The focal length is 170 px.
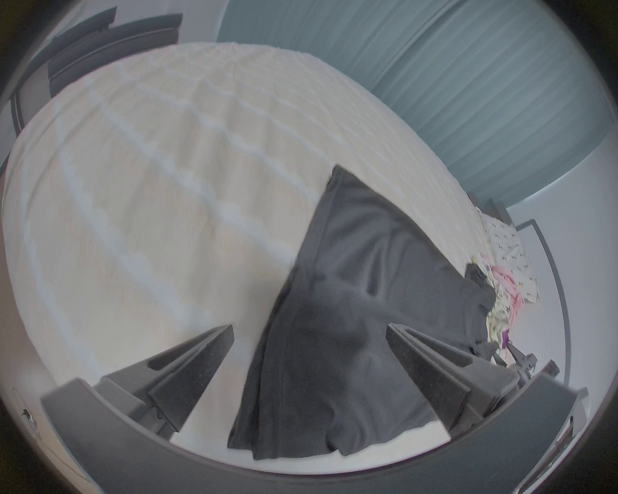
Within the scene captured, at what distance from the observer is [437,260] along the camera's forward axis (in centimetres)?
24.2

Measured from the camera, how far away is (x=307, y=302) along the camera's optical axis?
0.390ft

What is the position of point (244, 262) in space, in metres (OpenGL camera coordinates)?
(-0.046, -0.012, -0.116)

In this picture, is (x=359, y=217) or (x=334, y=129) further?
(x=334, y=129)

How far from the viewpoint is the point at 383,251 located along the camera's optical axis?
0.579 ft

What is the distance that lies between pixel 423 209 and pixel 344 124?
0.800 feet

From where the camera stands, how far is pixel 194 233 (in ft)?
0.350

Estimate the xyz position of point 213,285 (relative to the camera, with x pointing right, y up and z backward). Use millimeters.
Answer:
(-63, -26, -101)

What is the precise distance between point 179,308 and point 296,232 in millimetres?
106

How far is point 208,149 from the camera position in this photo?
13.5cm

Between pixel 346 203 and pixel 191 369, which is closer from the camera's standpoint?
pixel 191 369

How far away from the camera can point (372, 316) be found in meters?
0.138

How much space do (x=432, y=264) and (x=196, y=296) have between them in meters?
0.303

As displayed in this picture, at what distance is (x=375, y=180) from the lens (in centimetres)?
24.9

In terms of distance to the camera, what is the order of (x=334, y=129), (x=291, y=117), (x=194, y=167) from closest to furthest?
(x=194, y=167) → (x=291, y=117) → (x=334, y=129)

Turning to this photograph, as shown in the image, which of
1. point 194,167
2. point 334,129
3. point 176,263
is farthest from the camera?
point 334,129

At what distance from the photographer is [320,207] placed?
16.5 centimetres

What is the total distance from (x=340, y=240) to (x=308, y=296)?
0.210ft

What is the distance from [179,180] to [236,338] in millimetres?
131

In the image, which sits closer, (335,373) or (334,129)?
(335,373)

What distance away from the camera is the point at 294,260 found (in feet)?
0.442

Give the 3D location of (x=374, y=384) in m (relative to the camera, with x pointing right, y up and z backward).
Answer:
(0.058, -0.118, -0.113)

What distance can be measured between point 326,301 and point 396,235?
5.47 inches
